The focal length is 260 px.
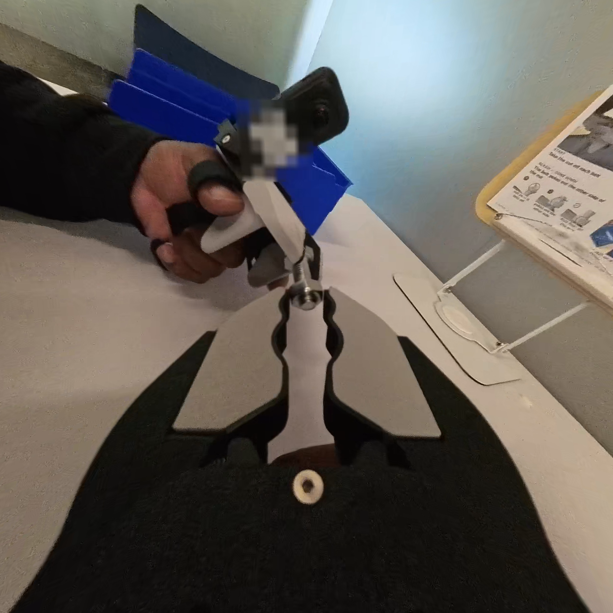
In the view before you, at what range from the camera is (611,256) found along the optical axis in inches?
12.84

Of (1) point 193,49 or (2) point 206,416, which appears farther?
(1) point 193,49

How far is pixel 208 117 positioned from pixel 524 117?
56.2 centimetres

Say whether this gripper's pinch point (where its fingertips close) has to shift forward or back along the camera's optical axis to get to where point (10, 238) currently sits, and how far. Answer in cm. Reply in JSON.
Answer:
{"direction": "forward", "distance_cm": 4.6}

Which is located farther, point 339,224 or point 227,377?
point 339,224

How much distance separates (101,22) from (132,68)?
0.85m

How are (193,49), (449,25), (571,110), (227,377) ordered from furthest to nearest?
(193,49) → (449,25) → (571,110) → (227,377)

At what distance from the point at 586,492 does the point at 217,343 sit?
0.44 m

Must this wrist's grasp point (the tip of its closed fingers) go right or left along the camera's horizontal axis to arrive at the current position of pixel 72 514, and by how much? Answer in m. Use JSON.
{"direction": "left", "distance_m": 0.043}

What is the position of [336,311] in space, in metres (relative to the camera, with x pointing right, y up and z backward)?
(0.012, -0.002, -0.104)

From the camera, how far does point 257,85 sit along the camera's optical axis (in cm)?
95.4

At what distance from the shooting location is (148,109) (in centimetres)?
24.2

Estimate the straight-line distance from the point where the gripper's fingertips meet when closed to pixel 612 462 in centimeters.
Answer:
52.0

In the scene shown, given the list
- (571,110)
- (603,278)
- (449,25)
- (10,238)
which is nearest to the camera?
(10,238)

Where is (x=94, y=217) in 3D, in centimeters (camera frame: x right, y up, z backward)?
(-19.1, 8.0, -23.3)

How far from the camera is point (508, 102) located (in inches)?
19.27

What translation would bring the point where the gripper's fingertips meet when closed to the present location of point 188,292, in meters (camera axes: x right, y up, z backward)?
(-0.105, 0.001, -0.087)

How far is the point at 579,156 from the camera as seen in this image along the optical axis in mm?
366

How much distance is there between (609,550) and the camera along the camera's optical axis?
0.24 metres

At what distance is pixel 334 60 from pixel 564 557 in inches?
50.98

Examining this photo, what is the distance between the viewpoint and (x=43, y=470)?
11.8cm

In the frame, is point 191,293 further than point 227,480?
Yes

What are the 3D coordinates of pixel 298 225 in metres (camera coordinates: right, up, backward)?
(-0.004, 0.044, -0.141)

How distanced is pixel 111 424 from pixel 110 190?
0.18 m

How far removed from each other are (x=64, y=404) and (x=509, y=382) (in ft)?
1.64

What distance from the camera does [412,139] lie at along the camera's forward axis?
0.66m

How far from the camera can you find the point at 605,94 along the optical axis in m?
0.35
